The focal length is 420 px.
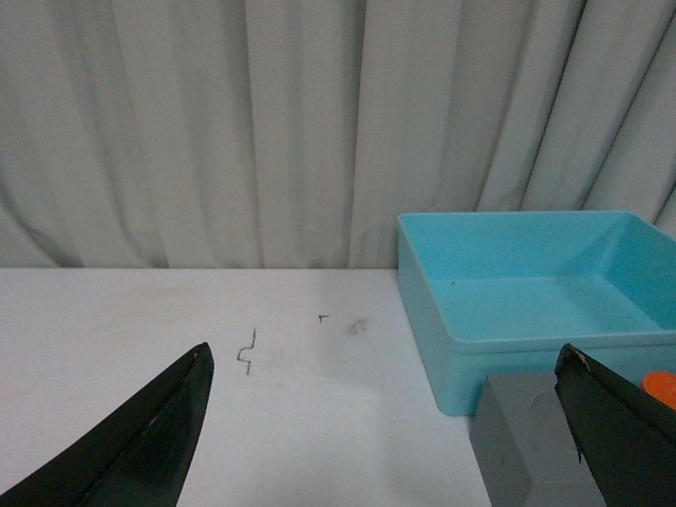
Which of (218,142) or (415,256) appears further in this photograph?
(218,142)

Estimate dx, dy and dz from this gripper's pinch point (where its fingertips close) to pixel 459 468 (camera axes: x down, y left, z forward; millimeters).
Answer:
(155, -94, 251)

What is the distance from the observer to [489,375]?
1.091ft

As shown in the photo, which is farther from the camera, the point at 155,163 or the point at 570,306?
the point at 570,306

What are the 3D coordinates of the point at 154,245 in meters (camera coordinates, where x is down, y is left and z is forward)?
(-0.020, 0.258, 0.593)

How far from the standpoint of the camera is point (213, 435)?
378mm

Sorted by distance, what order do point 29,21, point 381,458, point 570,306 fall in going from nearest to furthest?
point 381,458
point 29,21
point 570,306

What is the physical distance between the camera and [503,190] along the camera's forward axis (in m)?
0.54

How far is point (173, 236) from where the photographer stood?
22.34 inches

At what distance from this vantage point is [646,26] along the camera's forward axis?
436 millimetres

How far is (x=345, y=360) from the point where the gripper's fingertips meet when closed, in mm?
369

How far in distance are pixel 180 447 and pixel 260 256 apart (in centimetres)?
52.5

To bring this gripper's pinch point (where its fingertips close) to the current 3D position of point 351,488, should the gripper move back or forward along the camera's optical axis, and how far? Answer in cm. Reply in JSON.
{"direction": "forward", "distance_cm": 23.7}

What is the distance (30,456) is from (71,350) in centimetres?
13.4

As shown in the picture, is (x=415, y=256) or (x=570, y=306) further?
(x=570, y=306)

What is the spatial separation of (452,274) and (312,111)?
283 millimetres

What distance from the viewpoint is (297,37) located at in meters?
0.43

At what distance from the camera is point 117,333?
19.46 inches

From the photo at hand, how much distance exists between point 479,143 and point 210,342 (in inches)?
15.70

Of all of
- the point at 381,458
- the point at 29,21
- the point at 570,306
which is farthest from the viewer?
the point at 570,306

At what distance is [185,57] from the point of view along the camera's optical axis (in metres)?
0.44

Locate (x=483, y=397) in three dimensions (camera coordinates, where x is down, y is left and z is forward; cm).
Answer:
(11.2, -11.8, 34.1)

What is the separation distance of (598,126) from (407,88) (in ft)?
0.79

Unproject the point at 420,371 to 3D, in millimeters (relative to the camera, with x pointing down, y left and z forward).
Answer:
(118, -88, 447)

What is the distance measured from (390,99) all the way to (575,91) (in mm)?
213

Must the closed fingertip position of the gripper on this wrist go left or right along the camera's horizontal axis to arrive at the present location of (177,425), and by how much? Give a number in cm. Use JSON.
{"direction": "left", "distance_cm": 4.0}

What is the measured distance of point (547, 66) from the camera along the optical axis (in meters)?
0.46
